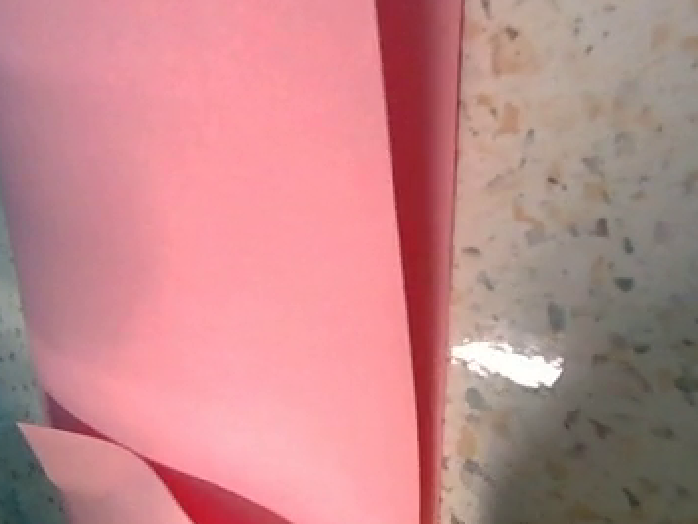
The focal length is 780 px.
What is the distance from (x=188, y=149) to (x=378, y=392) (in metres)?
0.043

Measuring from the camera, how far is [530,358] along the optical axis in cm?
8.2

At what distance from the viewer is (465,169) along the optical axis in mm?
82

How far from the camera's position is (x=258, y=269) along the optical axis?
0.358 feet

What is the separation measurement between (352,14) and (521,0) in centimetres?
2.1

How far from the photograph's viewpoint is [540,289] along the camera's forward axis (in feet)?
0.260

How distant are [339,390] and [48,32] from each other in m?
0.073

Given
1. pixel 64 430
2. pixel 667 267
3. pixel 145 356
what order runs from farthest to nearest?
1. pixel 64 430
2. pixel 145 356
3. pixel 667 267

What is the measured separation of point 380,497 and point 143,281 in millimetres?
53

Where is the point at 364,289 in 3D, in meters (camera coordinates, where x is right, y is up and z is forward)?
(0.002, -0.003, 0.096)

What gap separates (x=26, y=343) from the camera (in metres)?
0.164

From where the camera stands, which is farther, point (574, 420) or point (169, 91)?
point (169, 91)

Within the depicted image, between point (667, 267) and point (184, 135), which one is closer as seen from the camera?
point (667, 267)

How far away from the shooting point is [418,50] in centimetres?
8.2

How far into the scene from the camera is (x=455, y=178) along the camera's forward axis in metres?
0.083

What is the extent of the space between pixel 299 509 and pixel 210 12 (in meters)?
0.071

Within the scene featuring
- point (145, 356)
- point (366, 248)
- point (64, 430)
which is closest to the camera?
point (366, 248)

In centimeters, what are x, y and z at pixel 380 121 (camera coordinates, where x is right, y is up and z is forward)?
(0.4, 1.6, 8.8)

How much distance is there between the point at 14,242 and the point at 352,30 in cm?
9.5

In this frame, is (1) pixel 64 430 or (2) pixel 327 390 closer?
(2) pixel 327 390

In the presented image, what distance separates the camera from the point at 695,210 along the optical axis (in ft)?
0.217

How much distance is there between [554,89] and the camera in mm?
73

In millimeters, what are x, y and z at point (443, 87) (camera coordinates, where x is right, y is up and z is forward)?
(10, 18, 81)
